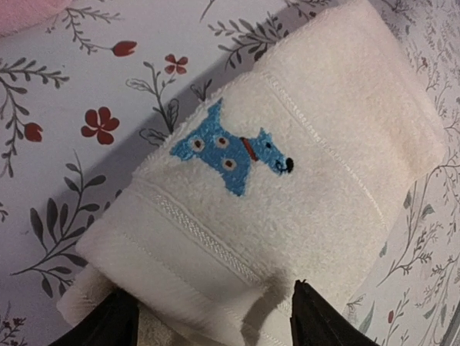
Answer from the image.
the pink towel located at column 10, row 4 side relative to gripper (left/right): left
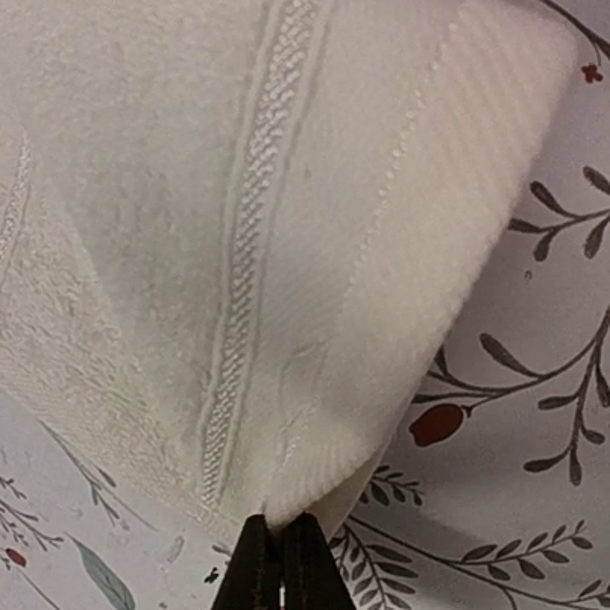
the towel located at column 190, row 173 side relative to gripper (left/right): left
